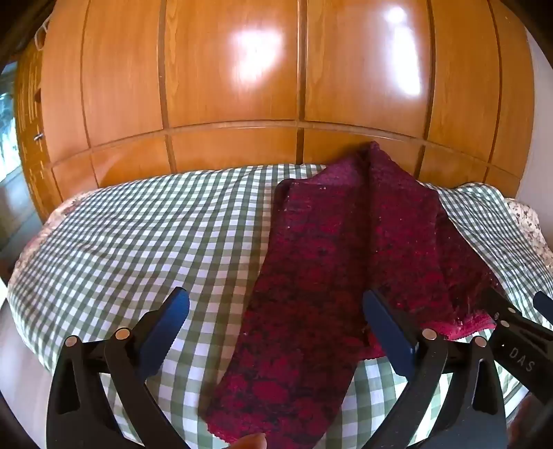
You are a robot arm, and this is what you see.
[INFO] nearest pick (the surface at 272,201, the surface at 425,306): surface at 425,306
[INFO] farther from viewpoint the surface at 191,269 vs the surface at 289,122: surface at 289,122
[INFO] the surface at 399,225 distance from viewpoint (meters): 0.295
[INFO] which nearer the surface at 243,215 vs the surface at 198,82: surface at 243,215
[INFO] Euclidean distance the surface at 272,201 to the surface at 191,269 (meters): 0.213
[INFO] Euclidean distance the surface at 198,82 to the surface at 399,225 (meters): 0.594
